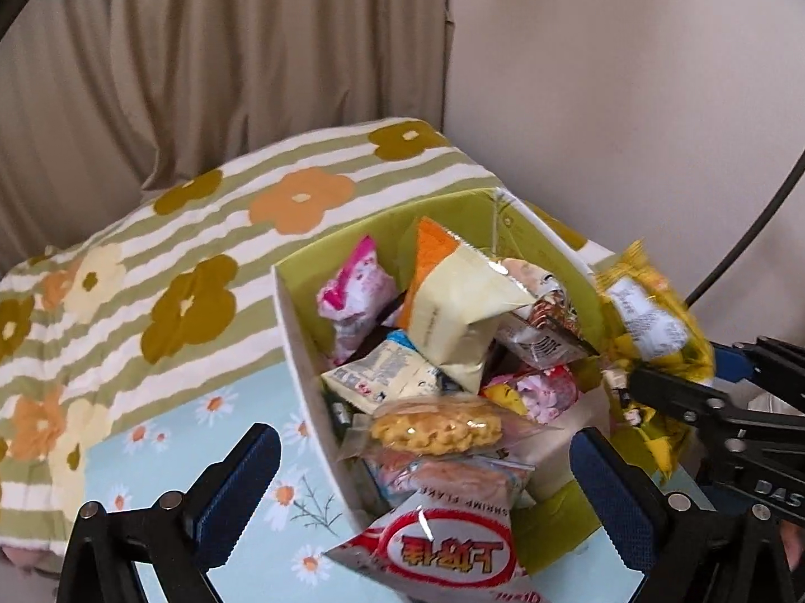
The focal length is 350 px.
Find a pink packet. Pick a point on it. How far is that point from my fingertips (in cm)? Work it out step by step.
Where the fingertips would meet: pixel (426, 421), depth ≈ 13.1 cm
Pink packet: pixel (356, 295), depth ≈ 30.9 cm
Ahead = object depth - fingertip depth = 30.9 - 13.1 = 17.8 cm
Right of the fingertips ≈ -6.4 cm
Down from the fingertips ≈ -6.8 cm
Total distance = sqrt(ahead^2 + right^2 + down^2) = sqrt(17.8^2 + (-6.4)^2 + (-6.8)^2) = 20.1 cm
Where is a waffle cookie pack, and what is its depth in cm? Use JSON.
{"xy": [435, 432], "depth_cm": 19.5}
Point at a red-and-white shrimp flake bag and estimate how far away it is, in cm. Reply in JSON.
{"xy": [453, 552], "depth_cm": 13.9}
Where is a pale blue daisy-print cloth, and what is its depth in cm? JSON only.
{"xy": [279, 551], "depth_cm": 26.3}
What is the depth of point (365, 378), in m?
0.275
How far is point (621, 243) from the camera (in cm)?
75.0
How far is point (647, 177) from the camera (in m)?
0.598
